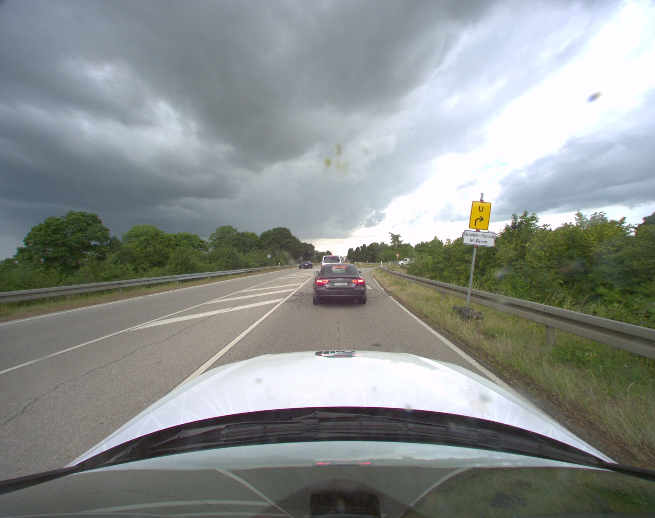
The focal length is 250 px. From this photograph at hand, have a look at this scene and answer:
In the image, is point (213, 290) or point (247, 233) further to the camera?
point (247, 233)

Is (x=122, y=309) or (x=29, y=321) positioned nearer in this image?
(x=29, y=321)

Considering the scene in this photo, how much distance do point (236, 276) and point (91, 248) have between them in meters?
23.9

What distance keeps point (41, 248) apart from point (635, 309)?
4529 cm

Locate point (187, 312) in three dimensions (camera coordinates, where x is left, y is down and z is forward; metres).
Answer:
(4.37, 1.64, 7.42)

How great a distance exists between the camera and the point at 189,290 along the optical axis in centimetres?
1305

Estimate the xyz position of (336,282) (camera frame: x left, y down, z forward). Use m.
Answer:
(-0.13, 0.77, 7.58)

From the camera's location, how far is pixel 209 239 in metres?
76.7

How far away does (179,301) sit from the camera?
9.63 meters

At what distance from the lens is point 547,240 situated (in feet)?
48.3

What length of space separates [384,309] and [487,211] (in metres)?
3.75

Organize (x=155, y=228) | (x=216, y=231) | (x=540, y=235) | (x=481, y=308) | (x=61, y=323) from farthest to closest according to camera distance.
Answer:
(x=216, y=231) → (x=155, y=228) → (x=540, y=235) → (x=61, y=323) → (x=481, y=308)

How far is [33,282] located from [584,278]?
2657 cm

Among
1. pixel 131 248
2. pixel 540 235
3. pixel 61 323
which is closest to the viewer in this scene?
pixel 61 323

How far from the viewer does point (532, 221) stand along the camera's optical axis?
62.1ft

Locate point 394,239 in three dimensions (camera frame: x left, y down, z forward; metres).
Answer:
(-19.58, -5.51, 76.40)

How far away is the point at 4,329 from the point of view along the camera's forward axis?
5836 millimetres

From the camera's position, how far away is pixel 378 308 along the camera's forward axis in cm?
754

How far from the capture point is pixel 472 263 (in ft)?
78.8

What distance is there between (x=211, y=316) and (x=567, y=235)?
60.0ft

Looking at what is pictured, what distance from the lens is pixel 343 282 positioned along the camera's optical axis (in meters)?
7.72

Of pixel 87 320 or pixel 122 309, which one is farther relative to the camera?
pixel 122 309

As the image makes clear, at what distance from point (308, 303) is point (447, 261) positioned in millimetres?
25870
